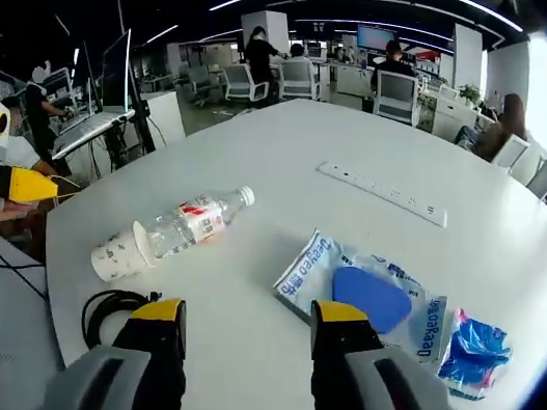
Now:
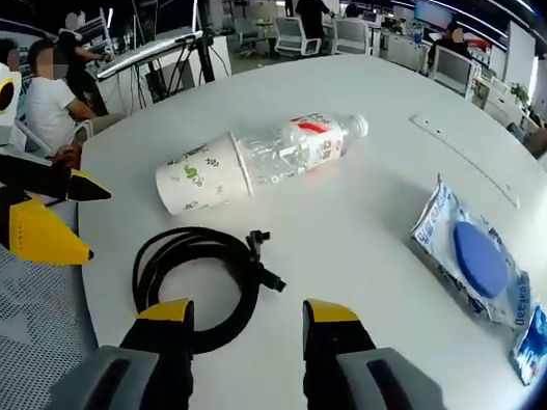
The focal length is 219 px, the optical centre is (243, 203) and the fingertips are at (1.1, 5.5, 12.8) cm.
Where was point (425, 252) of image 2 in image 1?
[290, 303]
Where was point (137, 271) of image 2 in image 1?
[84, 322]
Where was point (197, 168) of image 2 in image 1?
[113, 251]
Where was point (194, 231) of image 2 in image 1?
[117, 293]
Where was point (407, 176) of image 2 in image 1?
[291, 232]
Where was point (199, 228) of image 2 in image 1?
[121, 291]
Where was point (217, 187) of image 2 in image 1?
[126, 263]
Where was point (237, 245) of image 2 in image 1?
[143, 301]
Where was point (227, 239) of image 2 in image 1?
[138, 297]
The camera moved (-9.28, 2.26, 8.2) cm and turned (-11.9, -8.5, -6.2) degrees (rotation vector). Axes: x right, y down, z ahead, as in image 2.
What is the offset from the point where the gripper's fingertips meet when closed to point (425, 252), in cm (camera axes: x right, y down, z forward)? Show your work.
In image 1: (290, 303)
Lens distortion: too large to triangulate
Estimated depth ≈ 15.4 cm
Right of the camera ≈ 17.5 cm
Down from the camera ≈ 4.8 cm
Offset = (right, down, depth) − fingertips = (17.5, 4.8, 15.4) − (1.1, 5.5, 12.8) = (16.4, -0.7, 2.6) cm
Between the fingers? no
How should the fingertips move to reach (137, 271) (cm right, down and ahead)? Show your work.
In image 1: (84, 322)
Lens distortion: too large to triangulate
Estimated depth ≈ 17.6 cm
Right of the camera ≈ -9.7 cm
Down from the camera ≈ 6.2 cm
Offset = (right, down, depth) − fingertips = (-9.7, 6.2, 17.6) − (1.1, 5.5, 12.8) = (-10.8, 0.7, 4.8) cm
Between the fingers? no
